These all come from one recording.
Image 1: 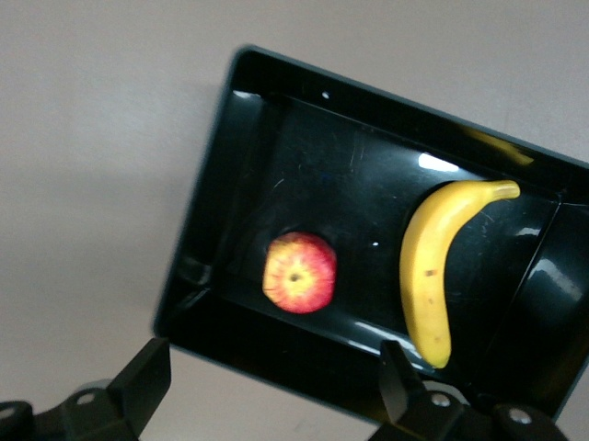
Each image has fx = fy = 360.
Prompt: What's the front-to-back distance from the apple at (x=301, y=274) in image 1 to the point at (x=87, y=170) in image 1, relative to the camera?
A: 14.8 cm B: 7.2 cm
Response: B

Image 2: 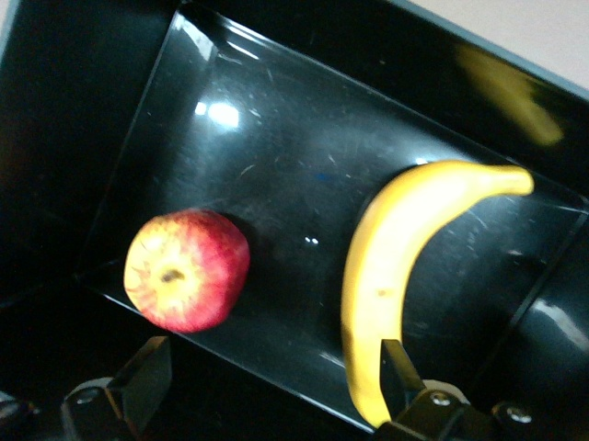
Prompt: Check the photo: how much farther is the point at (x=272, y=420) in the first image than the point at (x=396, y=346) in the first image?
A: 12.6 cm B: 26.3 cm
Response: B

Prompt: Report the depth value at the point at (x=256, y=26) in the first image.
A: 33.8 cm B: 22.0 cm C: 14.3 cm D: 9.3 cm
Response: A

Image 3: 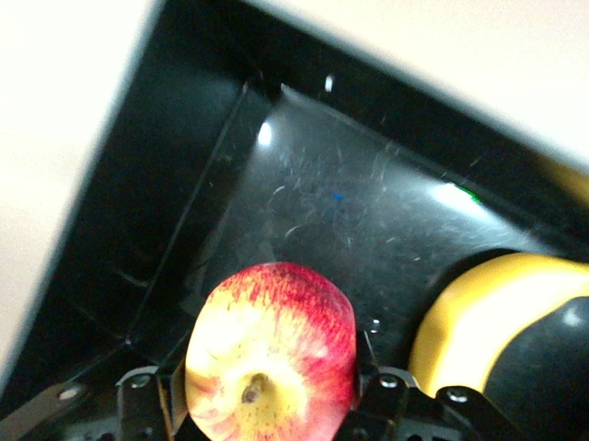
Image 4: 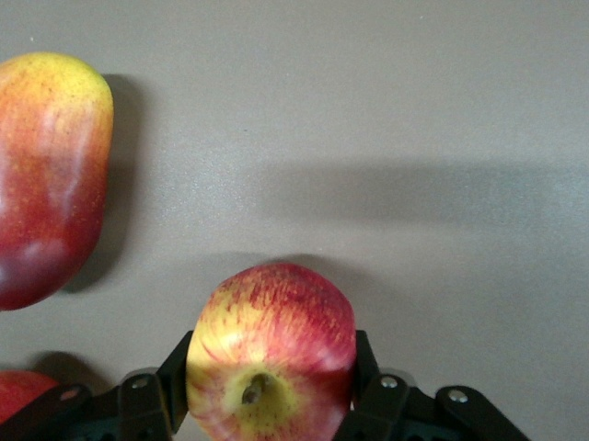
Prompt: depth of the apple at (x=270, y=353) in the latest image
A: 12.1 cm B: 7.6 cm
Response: A

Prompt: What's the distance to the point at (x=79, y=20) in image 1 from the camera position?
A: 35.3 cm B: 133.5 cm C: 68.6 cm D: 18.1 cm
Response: A

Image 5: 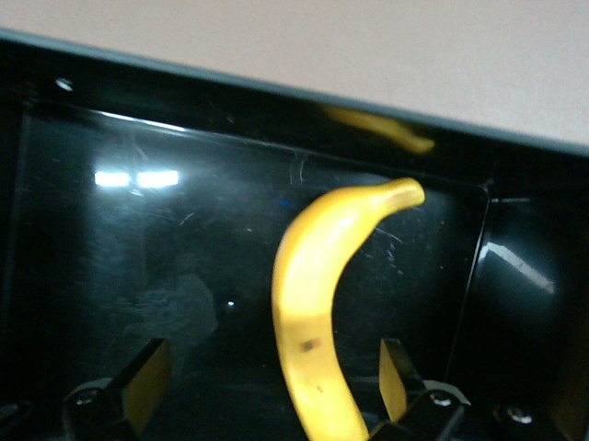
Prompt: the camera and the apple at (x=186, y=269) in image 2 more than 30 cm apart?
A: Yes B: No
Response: B

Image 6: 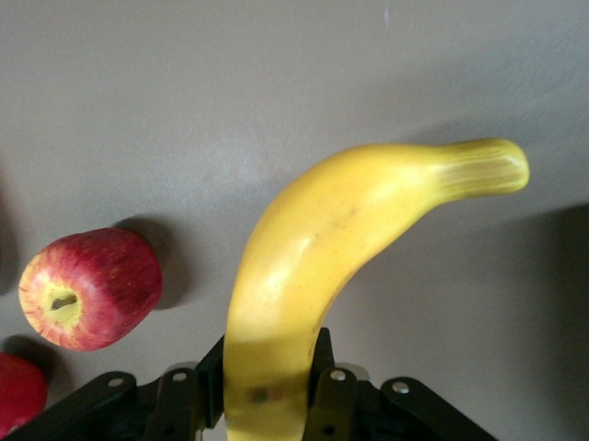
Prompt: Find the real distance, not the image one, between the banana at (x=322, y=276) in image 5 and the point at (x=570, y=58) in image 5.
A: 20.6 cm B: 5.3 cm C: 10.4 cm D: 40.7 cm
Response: A

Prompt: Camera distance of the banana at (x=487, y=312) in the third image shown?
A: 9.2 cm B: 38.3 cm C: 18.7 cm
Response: C

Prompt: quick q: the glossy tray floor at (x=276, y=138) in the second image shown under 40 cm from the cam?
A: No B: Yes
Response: B

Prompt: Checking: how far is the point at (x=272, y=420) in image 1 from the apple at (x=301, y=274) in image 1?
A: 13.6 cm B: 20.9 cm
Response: B

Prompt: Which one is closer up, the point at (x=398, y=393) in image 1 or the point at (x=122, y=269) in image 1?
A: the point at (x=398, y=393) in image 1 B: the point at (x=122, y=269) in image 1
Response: A

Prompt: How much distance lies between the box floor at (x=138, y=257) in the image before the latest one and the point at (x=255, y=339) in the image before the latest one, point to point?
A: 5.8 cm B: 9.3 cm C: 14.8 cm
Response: B

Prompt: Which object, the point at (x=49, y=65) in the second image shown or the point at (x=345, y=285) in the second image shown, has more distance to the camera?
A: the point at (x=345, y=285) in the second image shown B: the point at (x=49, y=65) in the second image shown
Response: A

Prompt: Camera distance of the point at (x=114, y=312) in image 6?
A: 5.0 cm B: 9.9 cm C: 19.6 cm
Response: C

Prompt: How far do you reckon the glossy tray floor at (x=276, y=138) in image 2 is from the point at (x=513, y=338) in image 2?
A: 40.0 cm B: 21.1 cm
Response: B

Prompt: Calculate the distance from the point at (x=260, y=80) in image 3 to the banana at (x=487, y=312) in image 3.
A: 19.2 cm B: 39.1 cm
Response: A

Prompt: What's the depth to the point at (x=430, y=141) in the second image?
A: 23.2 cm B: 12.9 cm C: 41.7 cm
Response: A

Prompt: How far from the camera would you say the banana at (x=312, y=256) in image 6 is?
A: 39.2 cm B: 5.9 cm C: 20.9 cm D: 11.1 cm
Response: D

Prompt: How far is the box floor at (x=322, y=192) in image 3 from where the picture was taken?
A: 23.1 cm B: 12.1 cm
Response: A

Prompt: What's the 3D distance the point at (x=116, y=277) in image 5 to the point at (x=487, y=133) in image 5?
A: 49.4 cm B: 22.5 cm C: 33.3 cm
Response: B

